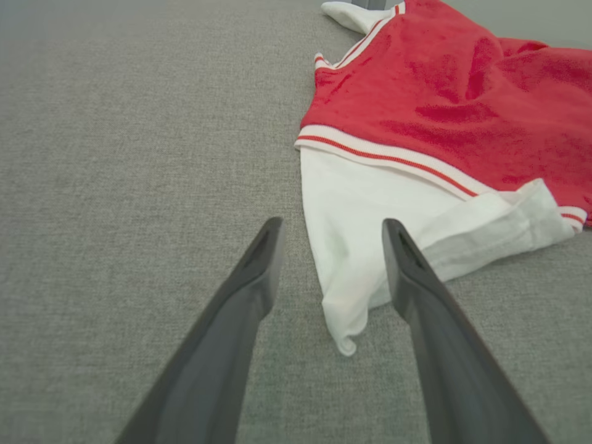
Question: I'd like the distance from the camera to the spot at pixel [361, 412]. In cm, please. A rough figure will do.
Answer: 12cm

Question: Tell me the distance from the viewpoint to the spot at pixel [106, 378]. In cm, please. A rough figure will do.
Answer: 12cm

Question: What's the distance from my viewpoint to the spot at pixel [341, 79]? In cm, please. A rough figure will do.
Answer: 21cm

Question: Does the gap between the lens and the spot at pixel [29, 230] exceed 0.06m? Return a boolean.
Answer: true

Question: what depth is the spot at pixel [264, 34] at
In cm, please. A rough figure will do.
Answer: 27cm

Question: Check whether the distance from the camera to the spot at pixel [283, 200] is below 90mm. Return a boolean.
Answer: false

